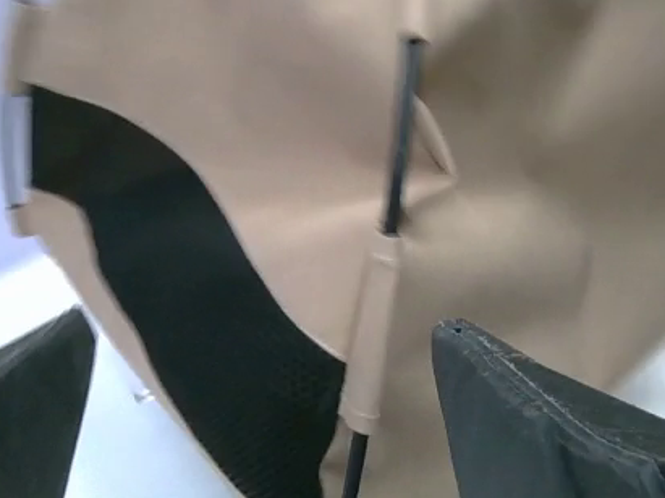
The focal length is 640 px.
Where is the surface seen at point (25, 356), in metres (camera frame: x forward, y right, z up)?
(0.111, -0.056, -0.020)

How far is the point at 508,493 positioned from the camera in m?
0.100

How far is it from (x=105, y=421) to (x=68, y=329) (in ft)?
1.634

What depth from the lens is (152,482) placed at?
54.0 centimetres

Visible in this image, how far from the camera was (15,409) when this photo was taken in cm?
10.5

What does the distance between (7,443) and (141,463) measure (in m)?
0.492

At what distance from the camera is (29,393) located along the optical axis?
0.111 metres

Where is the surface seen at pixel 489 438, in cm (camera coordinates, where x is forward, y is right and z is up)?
(11.0, 2.7, -3.2)

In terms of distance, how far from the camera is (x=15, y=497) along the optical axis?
0.345 feet

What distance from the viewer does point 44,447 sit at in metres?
0.118

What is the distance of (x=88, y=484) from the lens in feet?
1.767

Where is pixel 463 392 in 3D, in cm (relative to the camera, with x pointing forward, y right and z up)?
(12.5, 2.5, -2.8)

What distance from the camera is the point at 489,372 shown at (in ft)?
0.356

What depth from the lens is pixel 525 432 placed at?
0.094m
